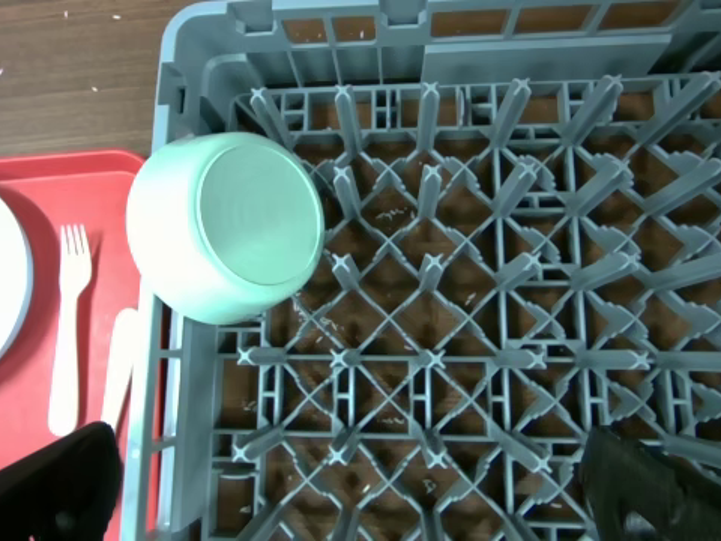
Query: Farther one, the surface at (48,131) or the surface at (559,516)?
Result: The surface at (48,131)
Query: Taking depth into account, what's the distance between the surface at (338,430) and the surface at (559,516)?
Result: About 6.1 inches
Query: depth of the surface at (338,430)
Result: About 13.0 inches
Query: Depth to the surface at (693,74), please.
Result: About 13.9 inches
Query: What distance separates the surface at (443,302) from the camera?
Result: About 13.5 inches
